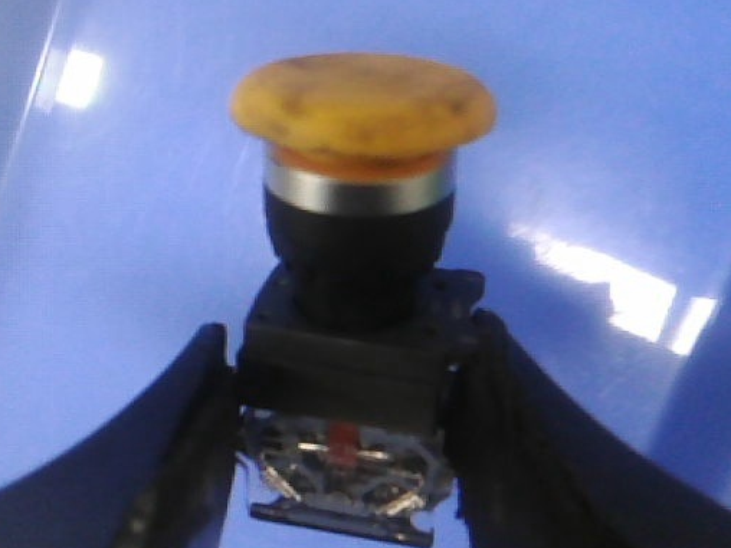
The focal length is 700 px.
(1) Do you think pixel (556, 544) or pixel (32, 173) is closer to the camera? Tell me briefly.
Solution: Pixel (556, 544), by the look of it.
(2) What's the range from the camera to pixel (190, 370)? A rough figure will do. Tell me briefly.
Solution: Somewhere near 10 cm.
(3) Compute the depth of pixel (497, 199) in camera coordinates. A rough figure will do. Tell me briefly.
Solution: That's 21 cm.
